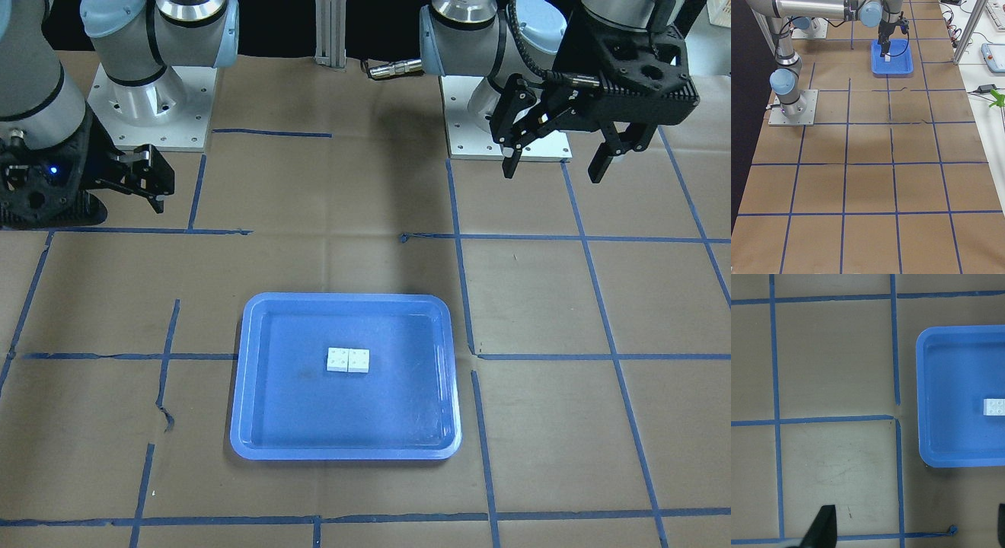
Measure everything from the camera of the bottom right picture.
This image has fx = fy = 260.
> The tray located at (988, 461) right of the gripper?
Yes
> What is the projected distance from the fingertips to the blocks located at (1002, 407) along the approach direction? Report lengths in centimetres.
About 35.9 centimetres along the axis.
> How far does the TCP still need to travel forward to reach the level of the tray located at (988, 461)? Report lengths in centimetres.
Approximately 33.7 centimetres.
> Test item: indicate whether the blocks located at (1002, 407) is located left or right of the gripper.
Right, as far as I can tell.
